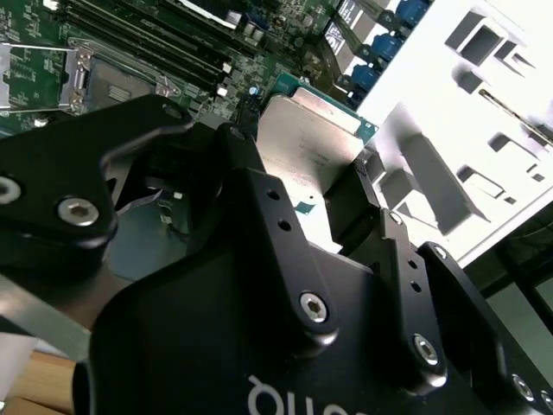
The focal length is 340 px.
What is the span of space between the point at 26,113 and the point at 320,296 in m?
0.391

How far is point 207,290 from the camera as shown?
0.069 m

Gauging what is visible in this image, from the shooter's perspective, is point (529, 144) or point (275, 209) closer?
point (275, 209)

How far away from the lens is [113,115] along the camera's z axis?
0.298ft

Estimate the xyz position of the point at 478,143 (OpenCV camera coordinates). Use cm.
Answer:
(22.5, -7.0, 37.5)

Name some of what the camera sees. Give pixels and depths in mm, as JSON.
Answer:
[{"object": "cpu", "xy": [313, 138], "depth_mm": 140}]

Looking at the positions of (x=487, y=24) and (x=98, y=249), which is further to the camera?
(x=487, y=24)

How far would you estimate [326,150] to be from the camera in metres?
0.144

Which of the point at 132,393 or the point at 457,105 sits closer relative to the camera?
the point at 132,393

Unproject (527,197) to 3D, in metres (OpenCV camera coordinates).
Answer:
(0.322, -0.011, 0.431)

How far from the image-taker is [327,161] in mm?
147

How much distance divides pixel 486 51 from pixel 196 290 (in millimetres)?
324

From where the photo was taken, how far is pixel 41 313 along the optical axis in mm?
60

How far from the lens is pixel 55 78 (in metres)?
0.319

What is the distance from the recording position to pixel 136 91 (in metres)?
0.324

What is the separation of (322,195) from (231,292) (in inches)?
3.76

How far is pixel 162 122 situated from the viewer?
9.9 centimetres

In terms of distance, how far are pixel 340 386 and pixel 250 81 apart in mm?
298
